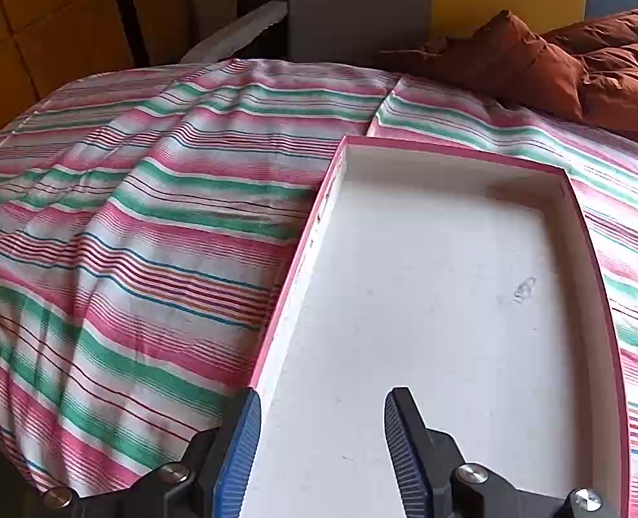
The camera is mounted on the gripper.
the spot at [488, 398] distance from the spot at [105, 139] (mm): 481
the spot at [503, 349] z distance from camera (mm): 208
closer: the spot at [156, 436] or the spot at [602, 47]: spot at [156, 436]
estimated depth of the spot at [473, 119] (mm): 391
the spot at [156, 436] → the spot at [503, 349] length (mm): 203
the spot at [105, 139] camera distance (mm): 425
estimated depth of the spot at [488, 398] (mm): 189
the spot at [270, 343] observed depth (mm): 197
